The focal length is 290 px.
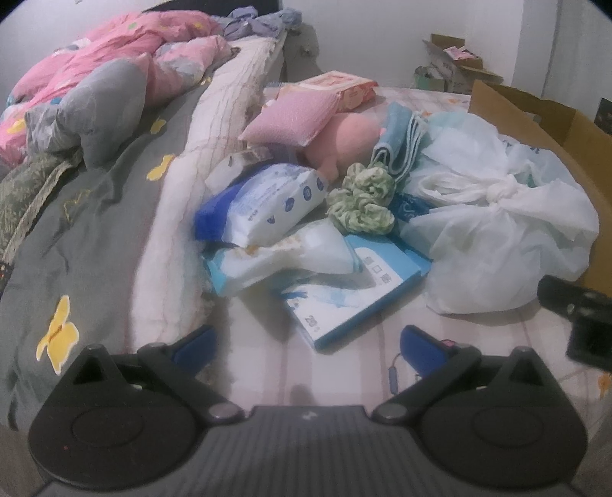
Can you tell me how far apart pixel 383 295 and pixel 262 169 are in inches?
6.89

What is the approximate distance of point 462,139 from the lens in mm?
233

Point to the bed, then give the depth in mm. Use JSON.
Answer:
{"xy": [95, 213], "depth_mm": 266}

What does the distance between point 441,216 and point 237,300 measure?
0.192 meters

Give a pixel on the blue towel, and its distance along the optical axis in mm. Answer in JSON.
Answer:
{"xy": [398, 149], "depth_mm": 285}

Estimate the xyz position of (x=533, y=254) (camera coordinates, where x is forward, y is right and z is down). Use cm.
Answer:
(18.4, 18.4, -0.4)

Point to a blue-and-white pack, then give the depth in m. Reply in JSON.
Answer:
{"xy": [263, 207], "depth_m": 0.230}

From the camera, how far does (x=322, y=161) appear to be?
1.039 feet

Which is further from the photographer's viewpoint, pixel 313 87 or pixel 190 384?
pixel 313 87

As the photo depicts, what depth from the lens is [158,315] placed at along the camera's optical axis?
7.36 inches

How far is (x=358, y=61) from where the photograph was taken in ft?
5.213

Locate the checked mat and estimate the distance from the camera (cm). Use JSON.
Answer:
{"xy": [344, 367], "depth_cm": 21.3}

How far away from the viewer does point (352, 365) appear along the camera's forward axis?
0.213 m

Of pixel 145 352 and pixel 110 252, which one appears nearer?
pixel 145 352

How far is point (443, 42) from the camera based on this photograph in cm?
136.8

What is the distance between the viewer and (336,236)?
0.226 m

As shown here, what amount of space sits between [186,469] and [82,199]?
16.30 inches

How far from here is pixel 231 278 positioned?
200 millimetres

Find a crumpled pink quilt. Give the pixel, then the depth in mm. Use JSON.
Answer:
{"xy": [114, 54], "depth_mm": 786}

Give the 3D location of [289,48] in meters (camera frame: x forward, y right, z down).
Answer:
(1.530, -0.142, -1.403)

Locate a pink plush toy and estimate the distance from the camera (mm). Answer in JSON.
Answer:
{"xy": [348, 141], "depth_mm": 303}

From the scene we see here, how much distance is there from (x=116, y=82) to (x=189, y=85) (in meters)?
0.248

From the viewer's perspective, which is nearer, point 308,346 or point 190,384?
point 190,384
